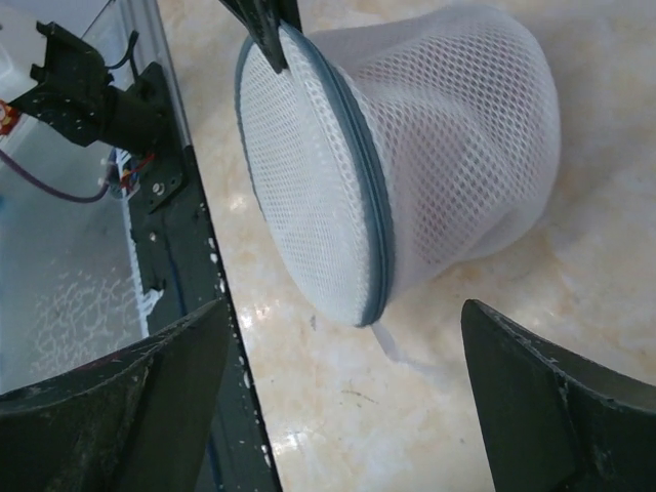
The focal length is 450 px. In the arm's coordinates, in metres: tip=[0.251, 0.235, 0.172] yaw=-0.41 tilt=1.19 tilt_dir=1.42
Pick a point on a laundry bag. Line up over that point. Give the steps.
Laundry bag: pixel (400, 127)
Where the gripper would land: (481, 334)
Gap right in the image ≈ 0.013 m (measured parallel to the ground, though from here the point appears left of the landing spot)
Gap up in the image ≈ 0.073 m
Image right, in the arm's axes = (cos(yaw), sin(yaw)) = (cos(-0.41), sin(-0.41)) = (0.917, -0.399)
Image up, in the arm's axes = (-sin(yaw), cos(yaw)) = (0.399, 0.917)
Move = gap right × image right + gap up × image up = 0.013 × (0.917, -0.399) + 0.073 × (0.399, 0.917) = (0.041, 0.062) m
Goal = tip + move = (0.251, 0.235) + (0.041, 0.062) = (0.292, 0.297) m
Length of the move = √(0.041² + 0.062²) = 0.074 m
Lined up before the move (within 0.02 m)? 0.074 ≥ 0.02, so no
